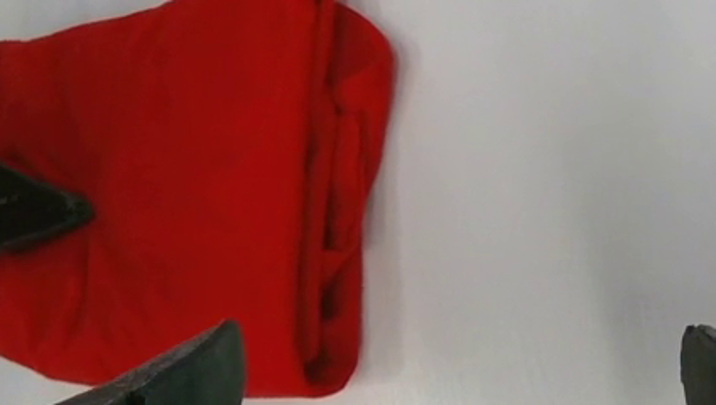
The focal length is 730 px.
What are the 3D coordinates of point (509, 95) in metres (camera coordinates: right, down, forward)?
(0.064, -0.045, 0.301)

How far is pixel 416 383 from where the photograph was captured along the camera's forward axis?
0.31 meters

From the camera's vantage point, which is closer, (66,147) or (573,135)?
(573,135)

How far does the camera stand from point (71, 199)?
41.8cm

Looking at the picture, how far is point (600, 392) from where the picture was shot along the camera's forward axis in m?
0.26

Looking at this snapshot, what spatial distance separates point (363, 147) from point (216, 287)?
0.297 ft

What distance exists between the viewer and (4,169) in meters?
0.40

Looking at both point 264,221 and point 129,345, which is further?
point 129,345

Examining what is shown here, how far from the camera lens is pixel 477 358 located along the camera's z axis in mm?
296

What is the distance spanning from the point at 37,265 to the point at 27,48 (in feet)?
0.44

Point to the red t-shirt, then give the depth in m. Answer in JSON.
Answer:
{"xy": [169, 216], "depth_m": 0.380}

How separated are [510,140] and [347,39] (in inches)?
3.66

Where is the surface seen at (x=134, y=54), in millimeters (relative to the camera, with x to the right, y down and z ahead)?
(-117, -79, 419)

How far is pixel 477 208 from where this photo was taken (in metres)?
0.30

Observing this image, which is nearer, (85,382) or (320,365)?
(320,365)

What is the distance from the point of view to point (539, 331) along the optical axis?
11.07 inches

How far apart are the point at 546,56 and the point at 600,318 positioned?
0.11m

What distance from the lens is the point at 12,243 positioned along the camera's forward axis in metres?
0.39
